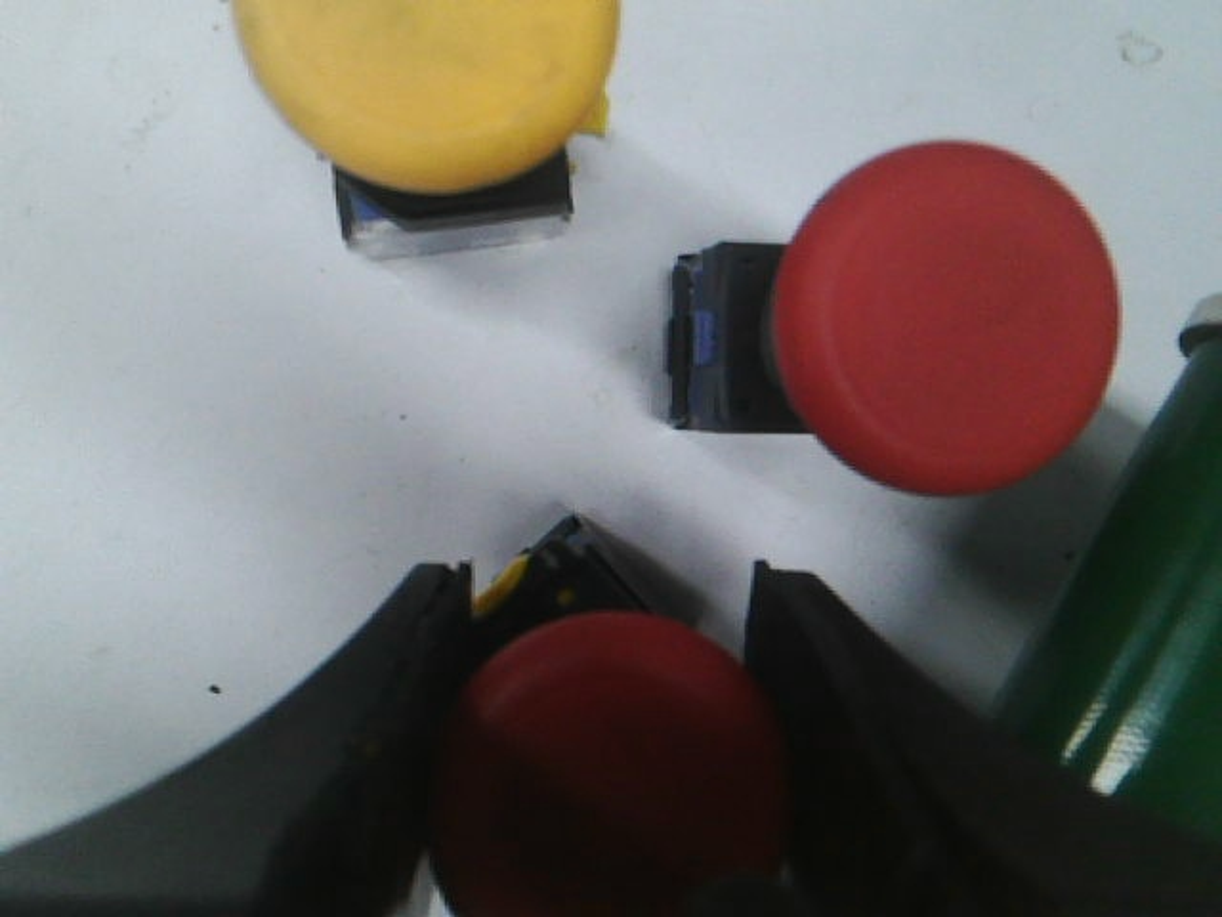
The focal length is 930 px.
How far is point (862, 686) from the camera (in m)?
0.091
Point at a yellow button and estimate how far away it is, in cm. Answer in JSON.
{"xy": [430, 96], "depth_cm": 9.4}
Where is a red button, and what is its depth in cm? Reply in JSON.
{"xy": [948, 300], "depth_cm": 10.4}
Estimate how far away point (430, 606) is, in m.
0.109
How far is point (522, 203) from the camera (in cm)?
13.8
